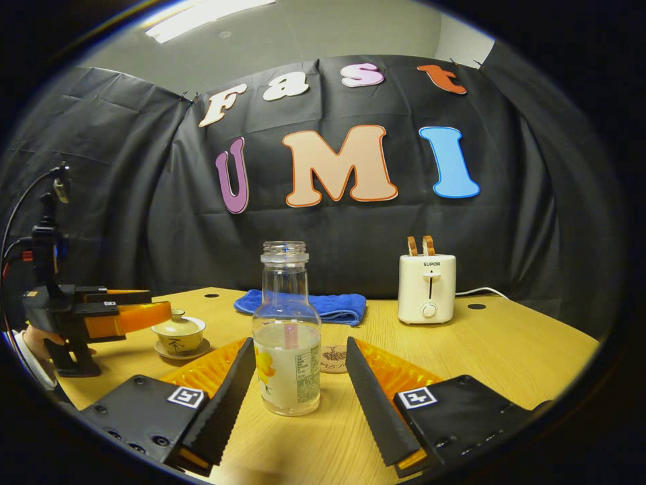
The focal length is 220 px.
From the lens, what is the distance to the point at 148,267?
0.81 metres

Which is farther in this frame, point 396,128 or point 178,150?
point 178,150

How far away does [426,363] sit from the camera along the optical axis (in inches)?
9.86

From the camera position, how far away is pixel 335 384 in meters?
0.22

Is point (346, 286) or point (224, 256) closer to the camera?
point (346, 286)

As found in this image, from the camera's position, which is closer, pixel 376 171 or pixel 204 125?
pixel 376 171

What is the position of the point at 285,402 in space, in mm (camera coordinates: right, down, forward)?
(-30, 162, 138)

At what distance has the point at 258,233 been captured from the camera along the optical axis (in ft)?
2.63

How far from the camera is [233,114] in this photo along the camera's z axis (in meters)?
0.87

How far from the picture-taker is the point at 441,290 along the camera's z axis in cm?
39.6

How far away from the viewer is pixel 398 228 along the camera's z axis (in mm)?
658

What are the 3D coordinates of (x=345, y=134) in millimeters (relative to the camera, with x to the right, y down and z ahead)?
(90, -450, 695)

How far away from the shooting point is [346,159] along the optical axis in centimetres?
69.5

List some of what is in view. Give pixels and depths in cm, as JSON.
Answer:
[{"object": "white toaster", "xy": [427, 287], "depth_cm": 40.8}, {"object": "teacup", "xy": [180, 333], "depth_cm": 23.6}]

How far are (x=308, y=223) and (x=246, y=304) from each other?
373 mm

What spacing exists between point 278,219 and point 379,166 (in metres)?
0.42

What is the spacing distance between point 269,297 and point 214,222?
84.4 cm

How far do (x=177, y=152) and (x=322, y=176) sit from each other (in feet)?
2.91
